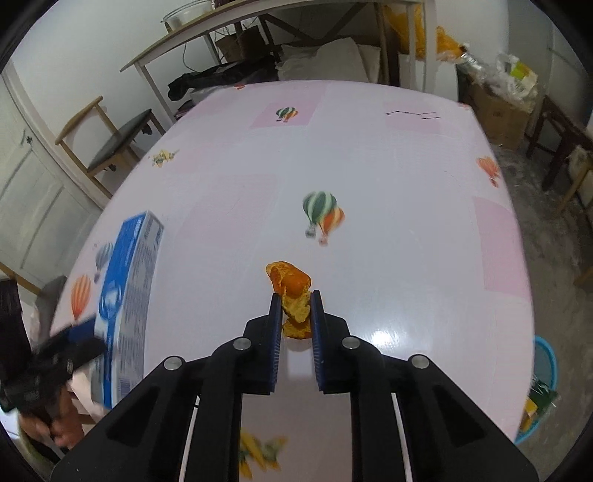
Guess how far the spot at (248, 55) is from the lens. 1071 mm
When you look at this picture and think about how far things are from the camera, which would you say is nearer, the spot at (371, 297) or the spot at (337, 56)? the spot at (371, 297)
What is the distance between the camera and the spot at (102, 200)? 1138 mm
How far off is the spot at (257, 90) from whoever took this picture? 410 mm
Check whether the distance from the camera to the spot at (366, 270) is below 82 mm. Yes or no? no
